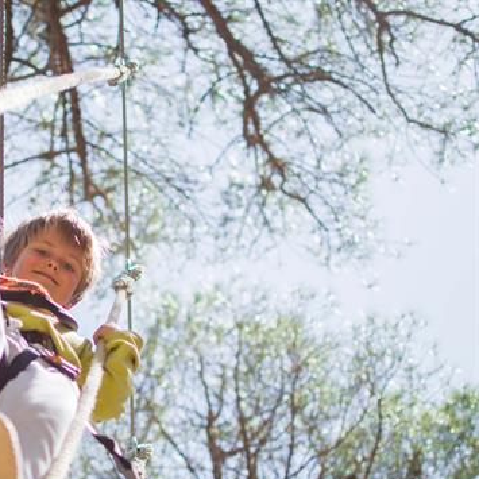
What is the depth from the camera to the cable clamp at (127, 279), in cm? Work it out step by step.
Edge pixels: (135, 263), (118, 293)
True size across the view: about 7.2 cm
Size in pixels = sqrt((135 - 118)^2 + (293 - 263)^2) = 34 px
Focal length: about 2330 px
Depth = focal length * true size / size in pixels = 2330 * 7.2 / 34 = 493.4 cm
